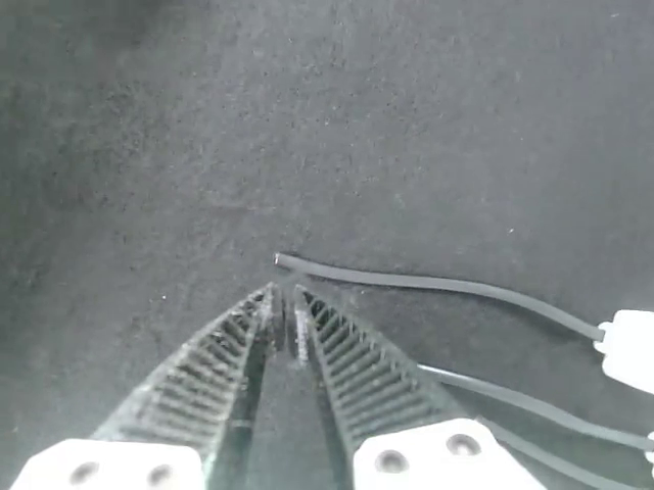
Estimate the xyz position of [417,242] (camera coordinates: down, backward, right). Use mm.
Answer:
(2, -184, 38)

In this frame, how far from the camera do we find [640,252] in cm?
18.9

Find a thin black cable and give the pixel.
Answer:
(429, 284)

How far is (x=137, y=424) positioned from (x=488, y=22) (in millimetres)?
191

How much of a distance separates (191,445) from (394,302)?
116 mm

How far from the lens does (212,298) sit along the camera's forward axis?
0.177 m

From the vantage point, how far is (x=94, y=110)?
0.179 metres

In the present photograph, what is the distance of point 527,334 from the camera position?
184mm

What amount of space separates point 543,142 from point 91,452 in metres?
0.186

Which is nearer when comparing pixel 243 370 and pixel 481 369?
pixel 243 370

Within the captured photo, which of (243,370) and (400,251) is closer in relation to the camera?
(243,370)

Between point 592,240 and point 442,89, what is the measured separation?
86 millimetres

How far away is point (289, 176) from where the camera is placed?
18.2cm

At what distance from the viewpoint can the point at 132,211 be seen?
0.583ft

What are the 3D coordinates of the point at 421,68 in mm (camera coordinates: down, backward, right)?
(-68, -188, 40)

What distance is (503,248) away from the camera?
0.608ft

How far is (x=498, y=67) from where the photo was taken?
0.622 feet

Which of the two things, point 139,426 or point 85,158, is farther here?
point 85,158
